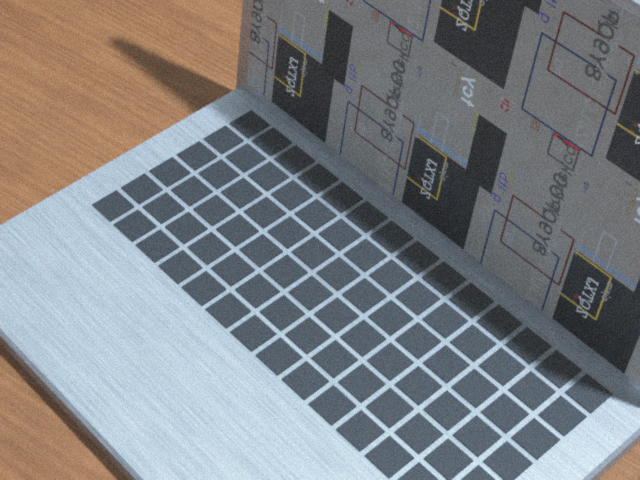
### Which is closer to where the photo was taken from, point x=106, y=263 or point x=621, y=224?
point x=621, y=224

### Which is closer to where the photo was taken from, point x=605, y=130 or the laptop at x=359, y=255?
point x=605, y=130

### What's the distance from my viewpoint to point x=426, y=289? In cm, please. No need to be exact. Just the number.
67

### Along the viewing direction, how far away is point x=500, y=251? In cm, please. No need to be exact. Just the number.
65

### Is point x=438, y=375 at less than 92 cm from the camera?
yep

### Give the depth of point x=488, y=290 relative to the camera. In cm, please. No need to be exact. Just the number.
67

